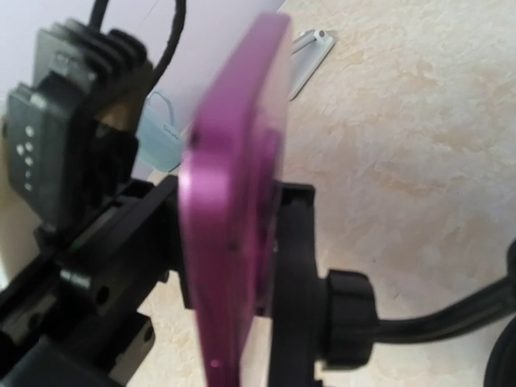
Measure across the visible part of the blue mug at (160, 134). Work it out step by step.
Actual size ≈ 13.3 cm
Endpoints: (160, 92), (160, 170)
Size in the image = 170 - 92 = 78 px
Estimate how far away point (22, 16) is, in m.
0.60
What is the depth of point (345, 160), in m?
0.38
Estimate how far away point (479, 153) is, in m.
0.28
